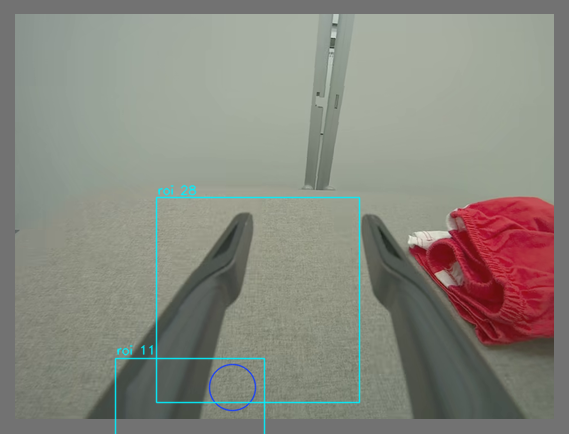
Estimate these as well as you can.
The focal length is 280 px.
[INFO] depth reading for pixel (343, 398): 20 cm
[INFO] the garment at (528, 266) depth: 24 cm
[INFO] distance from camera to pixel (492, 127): 76 cm
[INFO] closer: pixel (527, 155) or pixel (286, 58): Pixel (286, 58)
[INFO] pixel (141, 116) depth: 71 cm
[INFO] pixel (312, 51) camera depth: 65 cm
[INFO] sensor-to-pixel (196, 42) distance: 63 cm
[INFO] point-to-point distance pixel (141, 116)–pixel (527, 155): 114 cm
